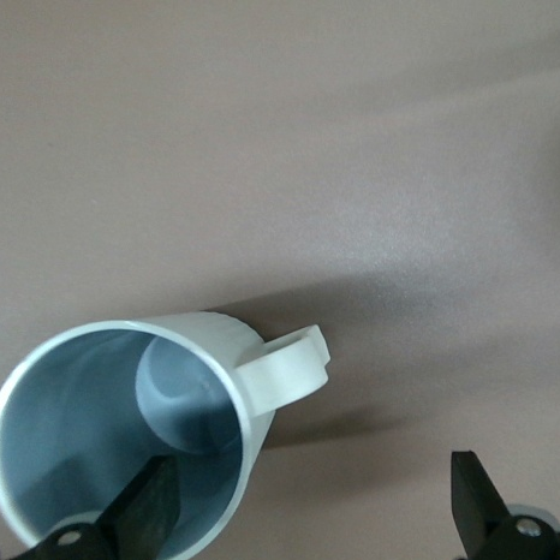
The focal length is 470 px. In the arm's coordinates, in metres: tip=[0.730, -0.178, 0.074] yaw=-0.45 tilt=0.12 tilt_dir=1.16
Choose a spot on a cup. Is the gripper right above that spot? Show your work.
Cup: at (109, 395)
Where the gripper would land: (325, 407)
Offset right in the image ≈ -0.097 m
Offset up in the image ≈ 0.012 m
Image right, in the arm's axes = (cos(yaw), sin(yaw)) = (cos(-0.45), sin(-0.45)) = (0.900, -0.435)
Image up, in the arm's axes = (-sin(yaw), cos(yaw)) = (0.435, 0.900)
Move = offset right × image right + offset up × image up = -0.097 × (0.900, -0.435) + 0.012 × (0.435, 0.900) = (-0.082, 0.053) m
New position = tip + move = (0.730, -0.178) + (-0.082, 0.053) = (0.648, -0.125) m
Distance to move = √((-0.082)² + 0.053²) = 0.098 m
Lined up (within 0.02 m)? 0.098 ≥ 0.02, so no
